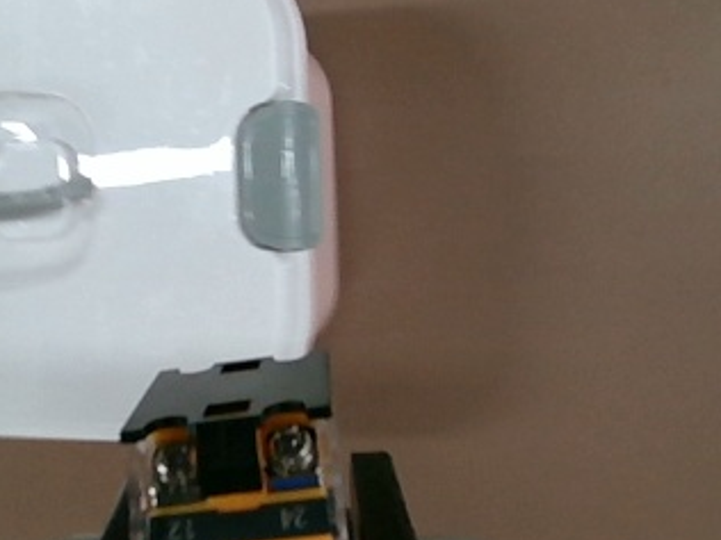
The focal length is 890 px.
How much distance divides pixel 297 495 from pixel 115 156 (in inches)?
12.63

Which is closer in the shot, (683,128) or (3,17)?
(3,17)

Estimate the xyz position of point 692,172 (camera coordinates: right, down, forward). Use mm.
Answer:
(183, -55, 491)

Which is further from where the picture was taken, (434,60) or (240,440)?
(434,60)

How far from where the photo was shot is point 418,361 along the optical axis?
1.752 feet

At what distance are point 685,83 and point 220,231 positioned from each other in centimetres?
27.5

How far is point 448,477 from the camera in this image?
1.747 ft

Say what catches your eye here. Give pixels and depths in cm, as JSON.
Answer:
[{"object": "orange switch", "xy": [242, 500], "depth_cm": 12.0}]

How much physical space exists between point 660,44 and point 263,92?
0.789 feet

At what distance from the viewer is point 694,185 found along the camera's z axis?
0.49 m

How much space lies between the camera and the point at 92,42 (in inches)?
16.18

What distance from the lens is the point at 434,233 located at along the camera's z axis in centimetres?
52.8

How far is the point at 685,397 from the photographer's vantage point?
1.632 ft

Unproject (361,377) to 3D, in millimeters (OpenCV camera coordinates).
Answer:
(0, 63, 543)

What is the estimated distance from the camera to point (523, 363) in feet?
1.70

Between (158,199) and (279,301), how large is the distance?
0.247 feet

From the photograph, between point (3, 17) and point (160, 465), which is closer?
point (160, 465)

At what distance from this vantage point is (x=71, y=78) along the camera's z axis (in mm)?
415
